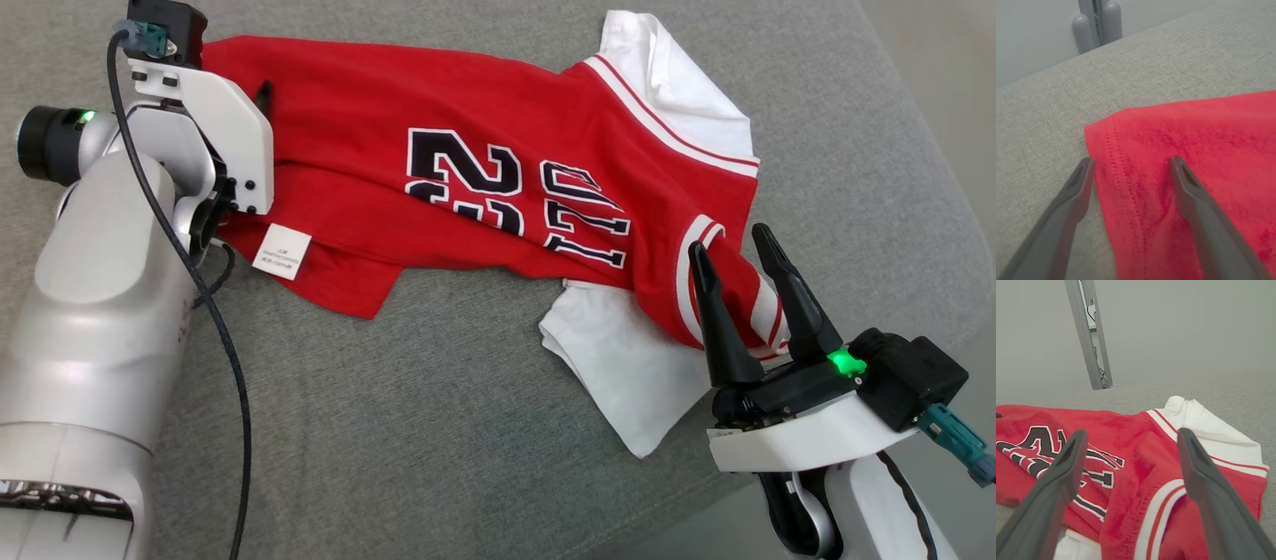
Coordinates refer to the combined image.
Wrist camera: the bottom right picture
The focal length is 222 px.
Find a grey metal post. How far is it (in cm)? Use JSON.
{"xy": [1084, 326], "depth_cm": 63.0}
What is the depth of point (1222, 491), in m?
0.070
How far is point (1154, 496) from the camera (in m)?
0.144
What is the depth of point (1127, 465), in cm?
21.2
